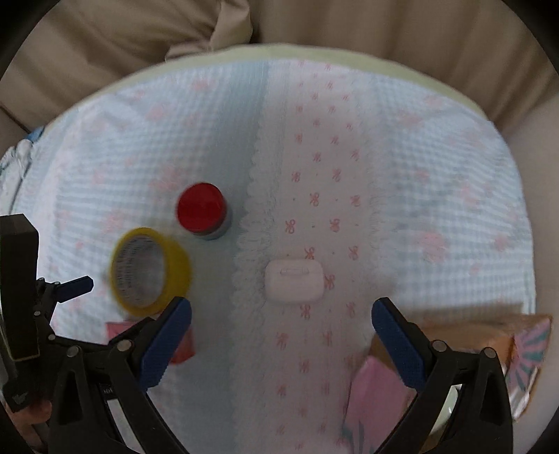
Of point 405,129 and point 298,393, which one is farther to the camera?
point 405,129

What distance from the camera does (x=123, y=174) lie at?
9.76 inches

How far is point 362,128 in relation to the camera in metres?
0.254

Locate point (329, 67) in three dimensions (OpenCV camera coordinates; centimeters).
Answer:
(9.0, -30.2, 28.7)

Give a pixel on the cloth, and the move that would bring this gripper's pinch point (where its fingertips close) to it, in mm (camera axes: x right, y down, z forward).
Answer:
(436, 174), offset (223, -124, 105)

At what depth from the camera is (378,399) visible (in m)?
0.167

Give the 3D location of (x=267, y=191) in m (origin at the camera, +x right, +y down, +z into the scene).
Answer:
(-0.014, -0.050, 0.234)

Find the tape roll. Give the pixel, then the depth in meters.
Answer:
(150, 270), 0.216 meters

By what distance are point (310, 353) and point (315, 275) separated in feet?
0.270

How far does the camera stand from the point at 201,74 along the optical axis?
0.964 feet

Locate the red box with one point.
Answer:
[181, 344]

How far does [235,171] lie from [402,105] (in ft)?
0.980

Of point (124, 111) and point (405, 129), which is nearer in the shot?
point (405, 129)

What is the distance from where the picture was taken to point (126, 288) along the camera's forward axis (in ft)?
0.630

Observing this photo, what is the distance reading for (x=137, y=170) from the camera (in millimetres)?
248

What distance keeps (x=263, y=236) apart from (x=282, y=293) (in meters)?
0.061

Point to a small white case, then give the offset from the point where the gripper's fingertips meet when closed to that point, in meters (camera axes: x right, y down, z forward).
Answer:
[293, 281], offset (0.013, 0.007, 0.075)

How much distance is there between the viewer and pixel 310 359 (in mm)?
191

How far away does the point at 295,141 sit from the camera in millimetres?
249

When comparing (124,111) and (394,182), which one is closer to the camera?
(394,182)

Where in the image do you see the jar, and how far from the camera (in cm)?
(202,211), 19.7 cm

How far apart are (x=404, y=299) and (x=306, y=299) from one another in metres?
0.113
